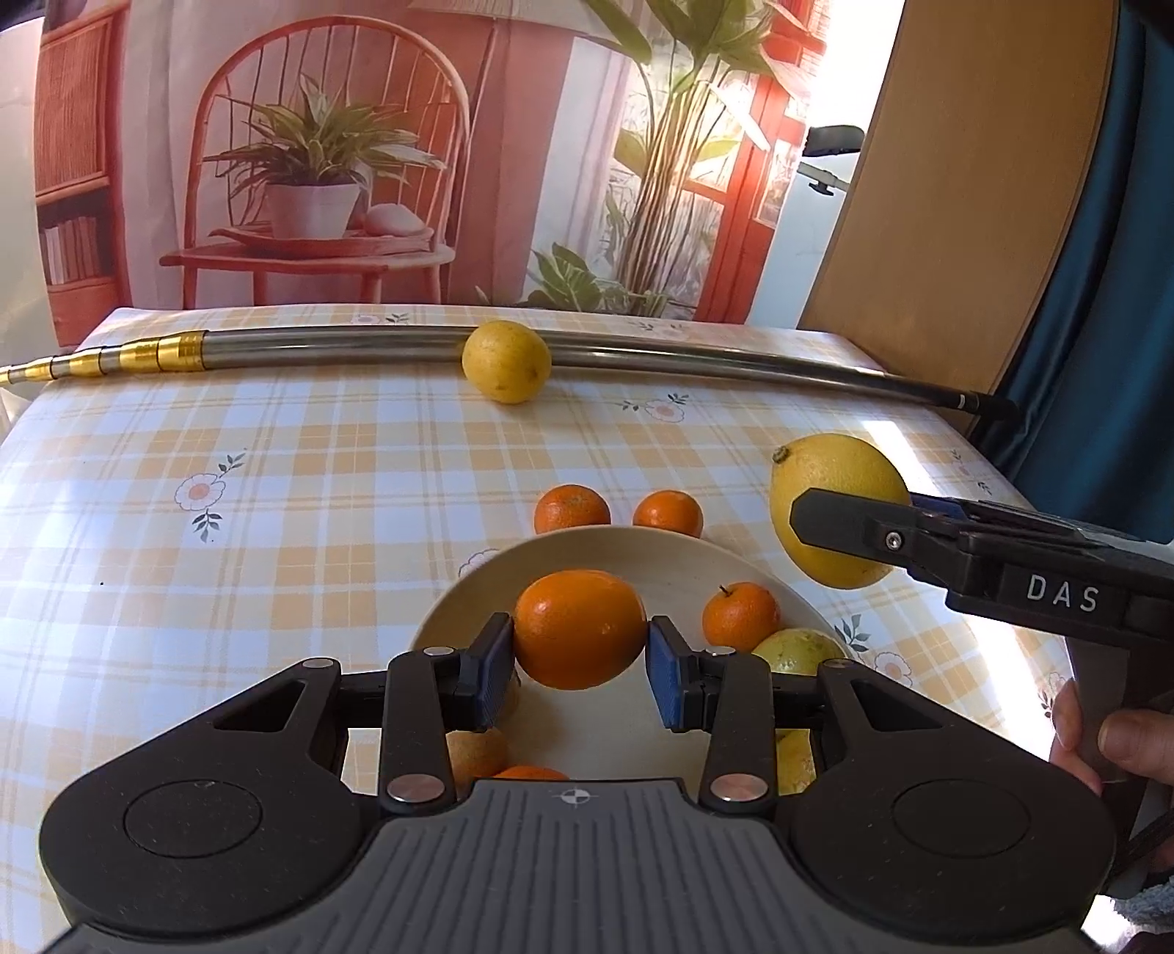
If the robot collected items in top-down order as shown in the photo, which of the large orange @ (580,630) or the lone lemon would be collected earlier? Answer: The lone lemon
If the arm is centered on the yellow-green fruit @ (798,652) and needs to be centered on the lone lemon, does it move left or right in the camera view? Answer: Left
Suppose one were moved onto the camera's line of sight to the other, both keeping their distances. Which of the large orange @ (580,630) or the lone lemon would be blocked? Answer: The lone lemon
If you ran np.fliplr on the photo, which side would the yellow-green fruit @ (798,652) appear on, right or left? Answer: Left
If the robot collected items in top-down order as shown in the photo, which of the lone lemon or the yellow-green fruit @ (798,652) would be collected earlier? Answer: The lone lemon
